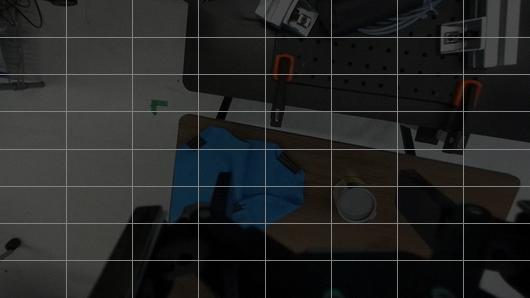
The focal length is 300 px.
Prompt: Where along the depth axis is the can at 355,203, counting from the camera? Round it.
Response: about 0.50 m

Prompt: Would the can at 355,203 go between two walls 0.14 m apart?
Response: yes

